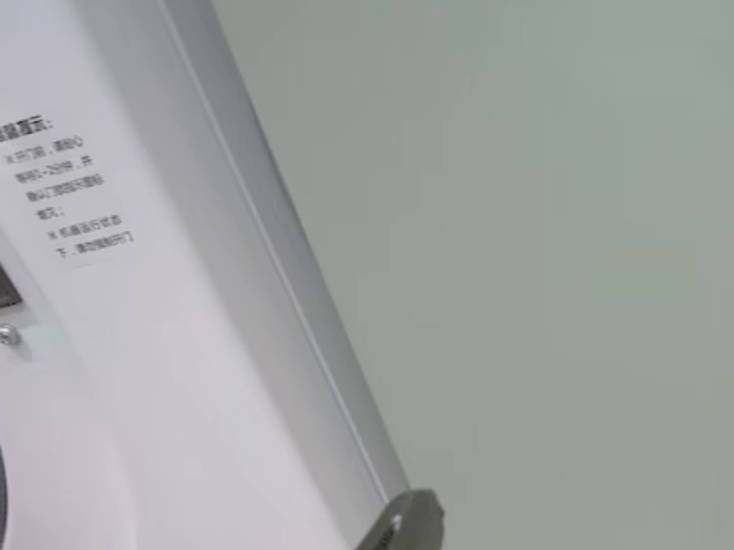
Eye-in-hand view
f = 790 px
farther from lens, point (29,495) or point (327,289)	Point (29,495).
depth at point (295,222)	33.6 centimetres.
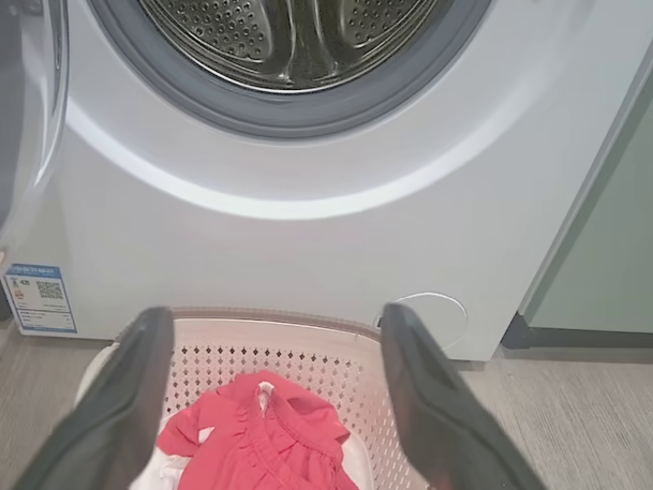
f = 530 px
depth at point (498,336)	68.2 centimetres.
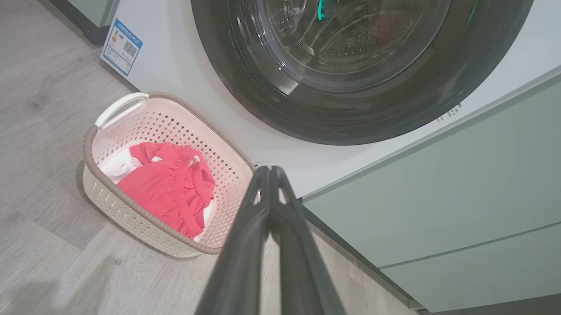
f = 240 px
depth at point (213,172)	58.5 centimetres.
